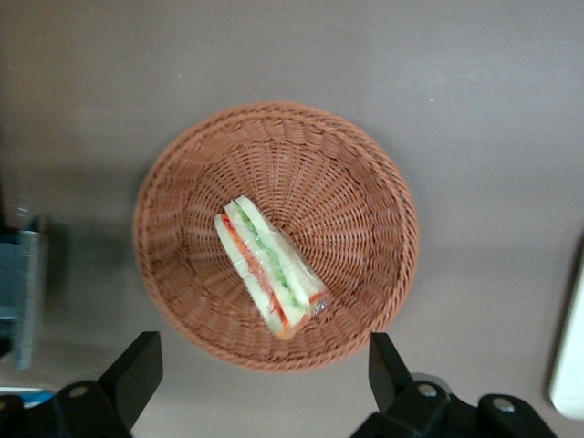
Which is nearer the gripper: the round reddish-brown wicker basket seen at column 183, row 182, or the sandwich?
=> The sandwich
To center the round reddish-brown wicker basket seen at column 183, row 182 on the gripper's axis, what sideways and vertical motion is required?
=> Left by 10.5 cm, then up by 5.9 cm
